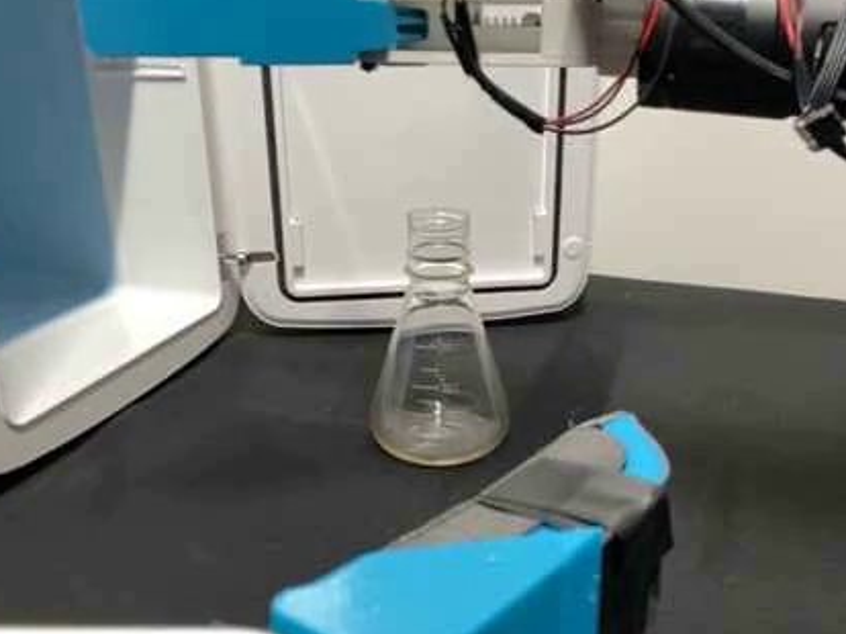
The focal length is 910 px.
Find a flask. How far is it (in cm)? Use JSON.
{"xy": [438, 405], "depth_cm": 49.5}
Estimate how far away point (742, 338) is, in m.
0.703
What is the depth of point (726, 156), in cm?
78.7
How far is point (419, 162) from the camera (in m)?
0.675
